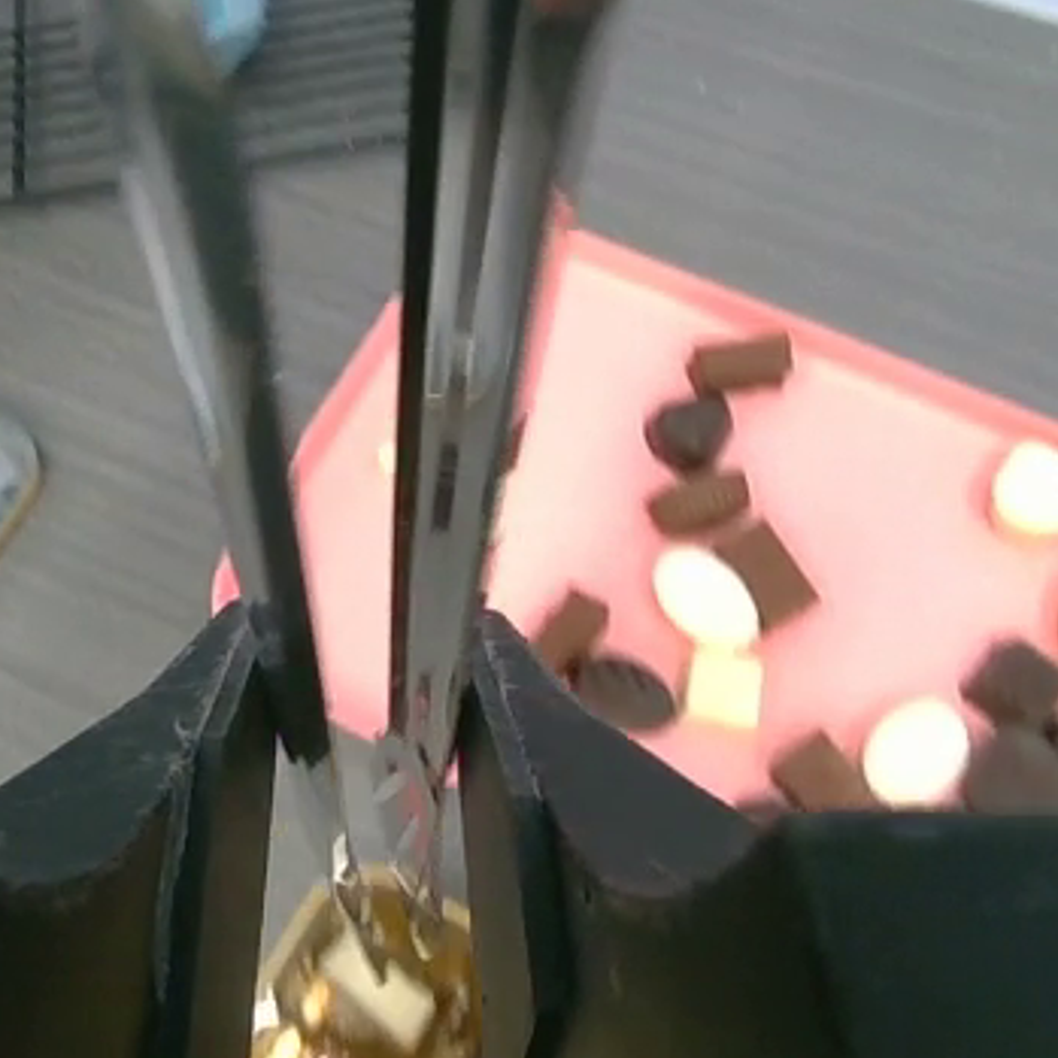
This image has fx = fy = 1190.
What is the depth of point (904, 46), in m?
0.53
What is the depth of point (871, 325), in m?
0.47
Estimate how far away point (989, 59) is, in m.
0.53
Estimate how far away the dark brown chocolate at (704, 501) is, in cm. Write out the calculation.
Physical span: about 3.7 cm
Edges: (652, 523), (747, 484)
Span in pixels = sqrt((747 - 652)^2 + (523 - 484)^2) = 103 px
Distance from the camera = focal length * physical span / span in pixels = 1190 * 3.7 / 103 = 42.7 cm
